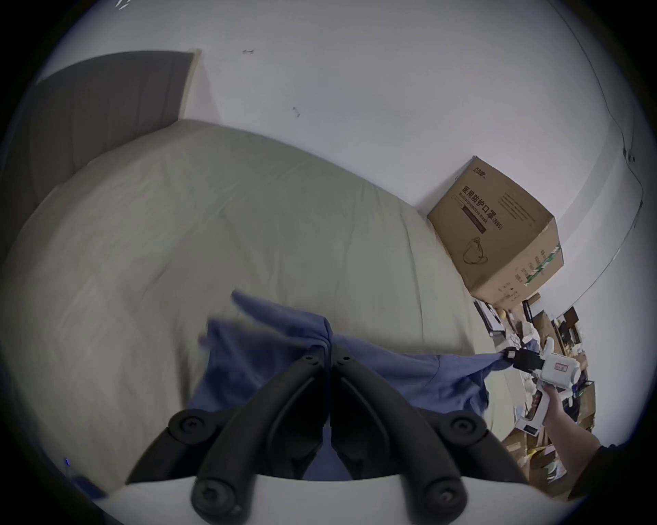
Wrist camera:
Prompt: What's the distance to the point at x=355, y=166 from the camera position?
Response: approx. 0.895 m

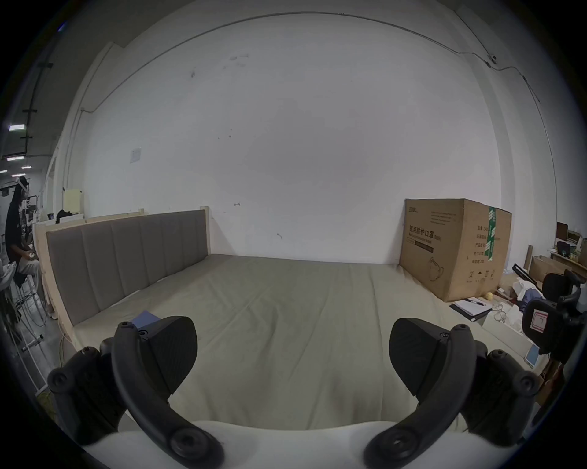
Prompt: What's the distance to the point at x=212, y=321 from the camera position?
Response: approx. 0.503 m

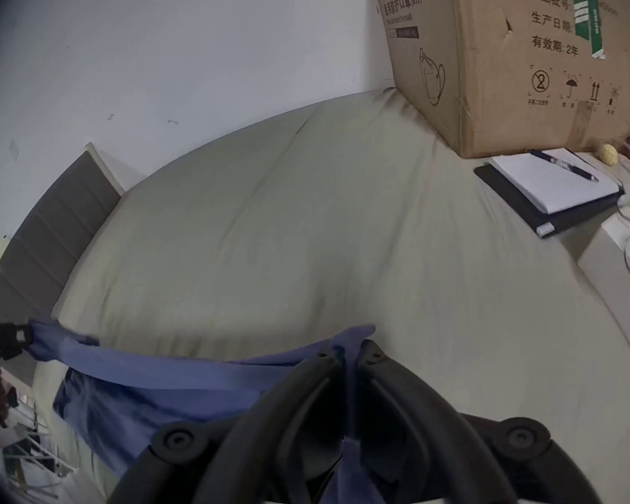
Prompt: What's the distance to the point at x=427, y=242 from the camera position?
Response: approx. 0.245 m

